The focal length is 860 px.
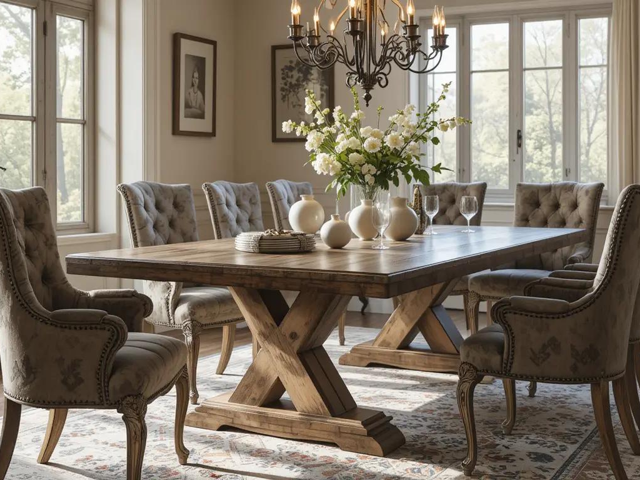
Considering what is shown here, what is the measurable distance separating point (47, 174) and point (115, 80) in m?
0.83

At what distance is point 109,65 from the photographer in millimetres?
5664

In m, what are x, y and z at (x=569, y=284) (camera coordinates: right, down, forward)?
(0.92, 0.17, 3.15)

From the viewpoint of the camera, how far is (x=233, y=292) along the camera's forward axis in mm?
3208

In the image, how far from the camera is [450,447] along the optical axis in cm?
319

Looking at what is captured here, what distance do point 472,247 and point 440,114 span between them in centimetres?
323

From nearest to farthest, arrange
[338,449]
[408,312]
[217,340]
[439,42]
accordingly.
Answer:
[338,449], [439,42], [408,312], [217,340]

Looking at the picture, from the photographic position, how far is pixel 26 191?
301 cm

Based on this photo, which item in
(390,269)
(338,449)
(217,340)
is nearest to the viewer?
(390,269)

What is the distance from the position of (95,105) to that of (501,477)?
3.92 m

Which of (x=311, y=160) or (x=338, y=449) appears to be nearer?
(x=338, y=449)

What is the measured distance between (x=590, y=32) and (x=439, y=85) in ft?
3.82

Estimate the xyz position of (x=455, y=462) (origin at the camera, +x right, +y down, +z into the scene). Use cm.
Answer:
(48, 79, 303)

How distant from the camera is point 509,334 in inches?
111

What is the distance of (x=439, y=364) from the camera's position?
14.5ft

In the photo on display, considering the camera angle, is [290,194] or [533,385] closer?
[533,385]

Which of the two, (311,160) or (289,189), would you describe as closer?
(311,160)

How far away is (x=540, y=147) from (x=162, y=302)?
341cm

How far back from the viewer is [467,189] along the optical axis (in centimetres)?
533

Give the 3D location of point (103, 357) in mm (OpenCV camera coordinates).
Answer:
(-647, 350, 2567)

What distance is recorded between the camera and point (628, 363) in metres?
3.43

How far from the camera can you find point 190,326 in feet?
12.6

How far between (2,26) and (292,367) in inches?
116
